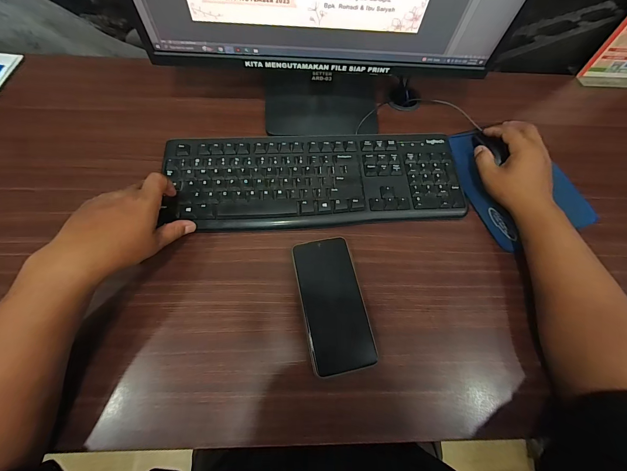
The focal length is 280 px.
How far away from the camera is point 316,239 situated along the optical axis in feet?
1.247

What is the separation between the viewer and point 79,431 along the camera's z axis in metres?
0.296

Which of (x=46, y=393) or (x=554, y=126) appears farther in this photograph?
(x=554, y=126)

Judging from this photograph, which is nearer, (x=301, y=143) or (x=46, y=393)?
(x=46, y=393)

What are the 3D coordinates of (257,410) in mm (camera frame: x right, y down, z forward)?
(-63, 197, 316)

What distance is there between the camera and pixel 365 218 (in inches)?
15.67

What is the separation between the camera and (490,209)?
42.5cm

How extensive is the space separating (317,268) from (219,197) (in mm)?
169

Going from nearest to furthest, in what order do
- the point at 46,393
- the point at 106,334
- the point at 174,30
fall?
the point at 46,393 → the point at 106,334 → the point at 174,30

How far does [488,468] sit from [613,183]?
95.2 centimetres

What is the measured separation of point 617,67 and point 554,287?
539 mm

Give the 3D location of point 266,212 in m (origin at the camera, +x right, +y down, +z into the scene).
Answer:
(-0.065, -0.032, 0.388)

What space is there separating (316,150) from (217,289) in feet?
0.806

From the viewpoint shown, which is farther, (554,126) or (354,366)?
(554,126)

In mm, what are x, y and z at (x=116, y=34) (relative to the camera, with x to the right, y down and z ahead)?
(-353, -359, 501)

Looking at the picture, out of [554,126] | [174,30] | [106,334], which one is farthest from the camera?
[554,126]

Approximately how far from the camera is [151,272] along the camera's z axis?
14.51 inches

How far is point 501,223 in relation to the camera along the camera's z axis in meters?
0.417

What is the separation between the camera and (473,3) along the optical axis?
349 millimetres

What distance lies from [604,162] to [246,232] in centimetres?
71.5

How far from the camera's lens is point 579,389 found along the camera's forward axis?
30.4 centimetres

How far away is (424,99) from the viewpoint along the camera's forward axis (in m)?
0.519

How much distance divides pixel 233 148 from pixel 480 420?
47.2cm
